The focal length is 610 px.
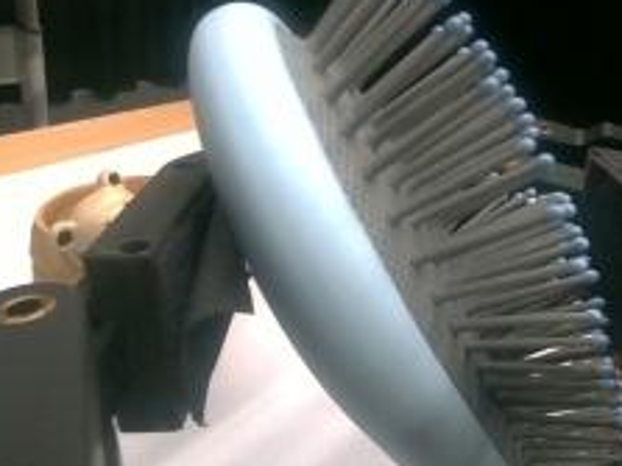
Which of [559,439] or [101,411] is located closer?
[101,411]

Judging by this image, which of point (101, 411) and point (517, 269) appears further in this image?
point (517, 269)

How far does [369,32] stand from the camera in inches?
3.75

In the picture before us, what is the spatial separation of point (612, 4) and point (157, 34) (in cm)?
166.8

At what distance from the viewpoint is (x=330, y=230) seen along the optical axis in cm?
7.8

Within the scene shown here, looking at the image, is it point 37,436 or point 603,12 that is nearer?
point 37,436

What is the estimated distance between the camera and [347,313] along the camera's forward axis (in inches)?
3.04

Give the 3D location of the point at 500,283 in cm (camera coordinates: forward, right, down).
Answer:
(9.5, 3.1, 0.8)

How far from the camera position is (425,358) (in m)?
0.080

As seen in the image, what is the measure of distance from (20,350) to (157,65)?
2.408 meters

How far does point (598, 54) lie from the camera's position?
3.628ft

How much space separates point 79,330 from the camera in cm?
7.2

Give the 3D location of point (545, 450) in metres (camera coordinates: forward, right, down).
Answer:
(0.099, 0.040, 0.037)

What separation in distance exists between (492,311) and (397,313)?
2.7cm

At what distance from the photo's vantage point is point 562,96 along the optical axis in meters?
1.178

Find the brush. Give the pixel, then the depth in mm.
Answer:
(347,274), 78 mm

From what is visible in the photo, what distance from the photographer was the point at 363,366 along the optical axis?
0.078 metres

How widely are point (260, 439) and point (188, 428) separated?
32 millimetres
